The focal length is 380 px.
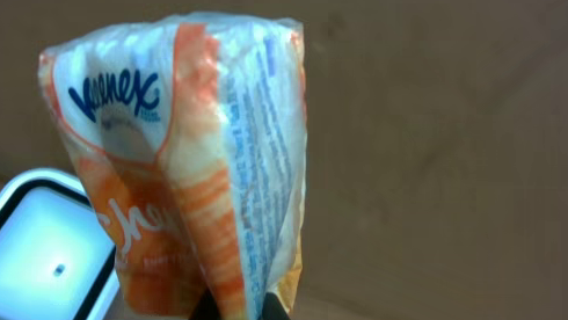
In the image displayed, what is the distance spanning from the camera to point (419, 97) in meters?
0.229

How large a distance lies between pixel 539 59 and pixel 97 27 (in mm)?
244

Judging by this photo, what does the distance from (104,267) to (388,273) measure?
9.79 inches

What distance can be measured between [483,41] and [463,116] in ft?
0.156

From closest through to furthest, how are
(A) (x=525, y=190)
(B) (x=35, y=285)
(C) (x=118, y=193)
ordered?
(C) (x=118, y=193), (B) (x=35, y=285), (A) (x=525, y=190)

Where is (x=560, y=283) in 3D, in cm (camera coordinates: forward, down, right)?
(34.0, 10.7, 23.7)

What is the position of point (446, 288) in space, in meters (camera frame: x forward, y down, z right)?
(0.362, 0.121, 0.152)

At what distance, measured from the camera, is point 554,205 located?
27.9 centimetres

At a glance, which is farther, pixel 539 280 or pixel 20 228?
pixel 539 280

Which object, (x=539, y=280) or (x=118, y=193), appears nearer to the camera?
(x=118, y=193)

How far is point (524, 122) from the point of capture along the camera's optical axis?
234 mm

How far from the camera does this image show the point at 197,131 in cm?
6.5

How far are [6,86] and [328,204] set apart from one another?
25.2cm

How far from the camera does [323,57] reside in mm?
215

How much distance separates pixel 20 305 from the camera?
189mm

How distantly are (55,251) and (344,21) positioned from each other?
0.207m

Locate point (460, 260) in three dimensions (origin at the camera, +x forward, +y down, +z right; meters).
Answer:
(0.332, 0.086, 0.150)

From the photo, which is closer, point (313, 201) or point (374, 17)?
point (374, 17)

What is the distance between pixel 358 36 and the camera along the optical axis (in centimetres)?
20.6

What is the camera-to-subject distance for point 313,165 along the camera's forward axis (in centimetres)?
27.1

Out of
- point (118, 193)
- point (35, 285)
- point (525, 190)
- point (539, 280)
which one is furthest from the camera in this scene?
point (539, 280)

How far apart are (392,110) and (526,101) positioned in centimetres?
7.2

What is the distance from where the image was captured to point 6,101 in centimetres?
26.0
